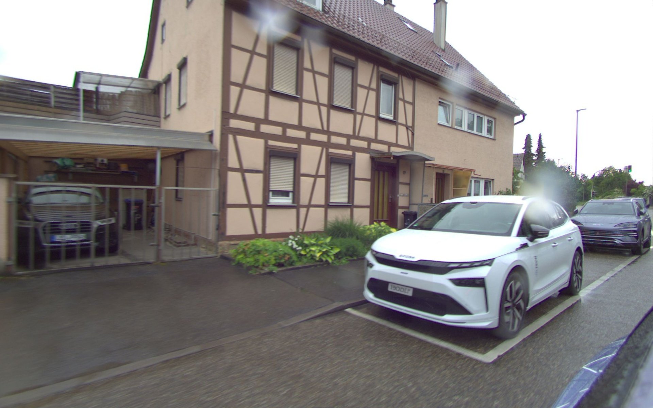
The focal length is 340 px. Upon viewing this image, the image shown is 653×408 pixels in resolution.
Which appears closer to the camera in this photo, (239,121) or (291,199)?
(239,121)

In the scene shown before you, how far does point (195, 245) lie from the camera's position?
863 centimetres

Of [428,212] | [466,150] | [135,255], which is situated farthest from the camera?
[466,150]

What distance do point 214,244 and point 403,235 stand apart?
4910mm

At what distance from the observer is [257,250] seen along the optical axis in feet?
21.3

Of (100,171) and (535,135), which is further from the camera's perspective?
(535,135)

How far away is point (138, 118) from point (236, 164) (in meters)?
6.44

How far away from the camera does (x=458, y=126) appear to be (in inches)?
536

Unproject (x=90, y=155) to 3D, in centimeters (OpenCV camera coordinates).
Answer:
(-809, -150, 1180)

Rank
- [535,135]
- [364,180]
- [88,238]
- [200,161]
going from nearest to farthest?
[88,238]
[200,161]
[364,180]
[535,135]

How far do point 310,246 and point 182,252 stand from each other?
3.07 metres

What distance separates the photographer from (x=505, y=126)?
16179 mm

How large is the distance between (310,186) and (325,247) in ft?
8.19

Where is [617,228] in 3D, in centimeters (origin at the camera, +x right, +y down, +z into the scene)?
(873, 82, 997)

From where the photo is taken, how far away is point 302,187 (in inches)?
357

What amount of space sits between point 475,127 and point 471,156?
136 centimetres

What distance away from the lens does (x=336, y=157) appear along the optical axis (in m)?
9.66

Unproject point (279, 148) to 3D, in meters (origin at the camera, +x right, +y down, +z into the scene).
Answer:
(-1.09, -1.26, 8.59)

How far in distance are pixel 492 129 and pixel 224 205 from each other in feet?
44.0

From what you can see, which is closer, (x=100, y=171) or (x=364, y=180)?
(x=364, y=180)

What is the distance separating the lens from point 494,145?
1549 cm

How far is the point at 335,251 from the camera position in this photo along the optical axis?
7397 millimetres

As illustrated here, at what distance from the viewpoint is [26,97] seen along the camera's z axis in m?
11.1
